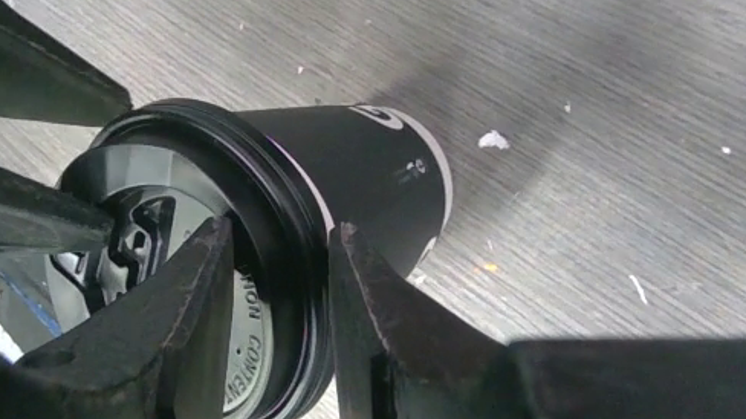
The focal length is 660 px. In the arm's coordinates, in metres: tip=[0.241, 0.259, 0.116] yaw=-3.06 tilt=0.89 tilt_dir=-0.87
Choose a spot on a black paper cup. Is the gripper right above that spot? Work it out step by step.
Black paper cup: pixel (304, 168)
Where the gripper would land: (281, 233)
Offset right in the image ≈ -0.002 m
Offset up in the image ≈ 0.012 m
Image right, in the arm's axes = (cos(yaw), sin(yaw)) = (cos(-3.06), sin(-3.06)) = (-0.997, -0.082)
Image up, in the arm's axes = (-sin(yaw), cos(yaw)) = (0.082, -0.997)
Move = offset right × image right + offset up × image up = -0.002 × (-0.997, -0.082) + 0.012 × (0.082, -0.997) = (0.003, -0.012) m
Goal = tip + move = (0.241, 0.259) + (0.003, -0.012) = (0.244, 0.247) m
Distance to move = √(0.003² + (-0.012)²) = 0.012 m
Lined up (within 0.02 m)? 0.012 < 0.02, so yes
